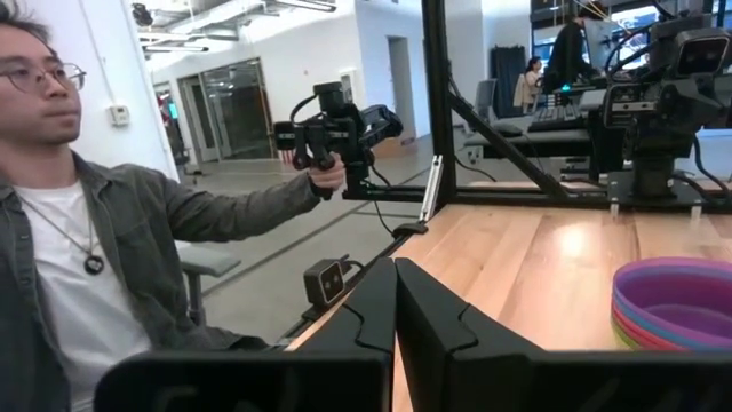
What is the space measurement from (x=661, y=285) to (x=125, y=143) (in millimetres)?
2717

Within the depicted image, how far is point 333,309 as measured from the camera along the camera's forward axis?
0.47 m

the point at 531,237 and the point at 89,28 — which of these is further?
the point at 89,28

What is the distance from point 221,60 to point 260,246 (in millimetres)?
3580

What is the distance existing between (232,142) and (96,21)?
3582mm

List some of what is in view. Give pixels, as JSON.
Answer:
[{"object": "person", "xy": [79, 218]}, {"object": "hand-held controller", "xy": [337, 126]}]

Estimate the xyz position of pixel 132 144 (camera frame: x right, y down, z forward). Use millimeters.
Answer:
(-1476, -413, 2364)

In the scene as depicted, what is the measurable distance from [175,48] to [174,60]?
163 millimetres

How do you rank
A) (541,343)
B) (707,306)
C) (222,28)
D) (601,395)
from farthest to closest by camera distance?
(222,28) → (541,343) → (707,306) → (601,395)

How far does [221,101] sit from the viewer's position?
5.57 m

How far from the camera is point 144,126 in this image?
7.968 feet

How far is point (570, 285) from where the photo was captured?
45.4 centimetres

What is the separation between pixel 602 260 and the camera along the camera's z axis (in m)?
0.50

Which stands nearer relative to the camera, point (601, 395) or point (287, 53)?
point (601, 395)

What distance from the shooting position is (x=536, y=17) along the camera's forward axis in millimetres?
4626

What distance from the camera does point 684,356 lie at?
0.121 feet

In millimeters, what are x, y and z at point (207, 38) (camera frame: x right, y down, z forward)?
(-2206, -2430, 5256)

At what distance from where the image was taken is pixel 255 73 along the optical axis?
539.5cm
